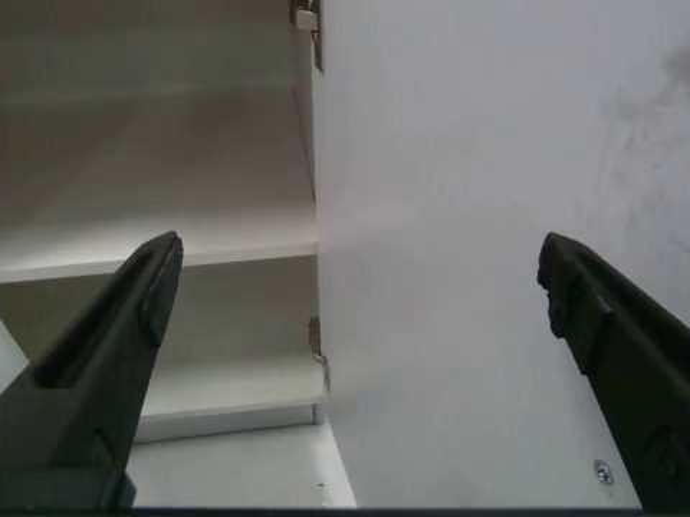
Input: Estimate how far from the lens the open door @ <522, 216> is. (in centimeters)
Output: 16.6cm
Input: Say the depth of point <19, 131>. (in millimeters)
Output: 675mm
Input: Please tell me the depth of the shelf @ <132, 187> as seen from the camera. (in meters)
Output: 0.578m
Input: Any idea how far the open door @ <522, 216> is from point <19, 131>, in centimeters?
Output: 76.5cm
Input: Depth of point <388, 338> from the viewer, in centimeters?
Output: 33.6cm
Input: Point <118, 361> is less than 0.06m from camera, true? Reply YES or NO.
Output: NO
